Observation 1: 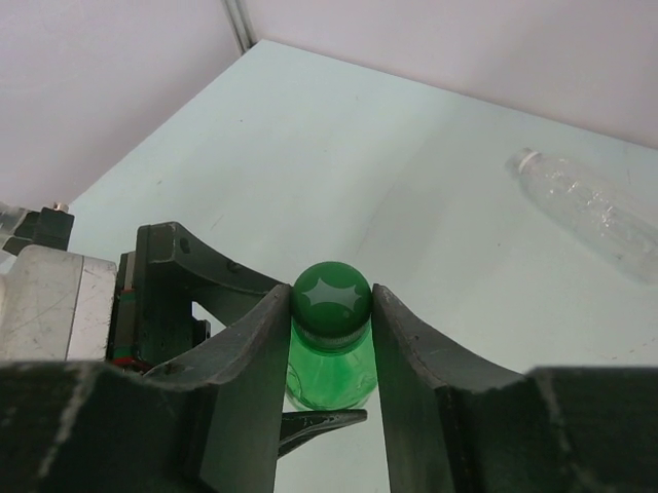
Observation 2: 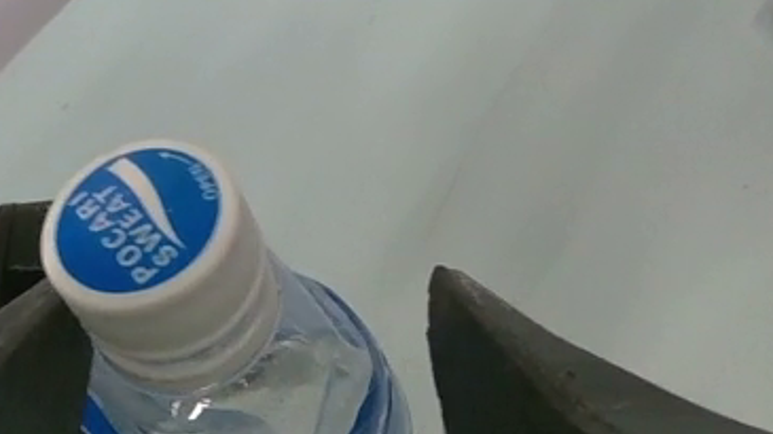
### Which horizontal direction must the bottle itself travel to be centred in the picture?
Right

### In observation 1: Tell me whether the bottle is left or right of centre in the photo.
Right

